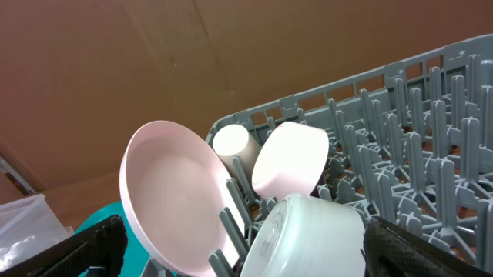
**The gripper tips — how far from the pink plate at [175, 195]?**
Around 0.222m.

**The gripper tips — how far from the cup at [291, 160]?**
Around 0.189m.

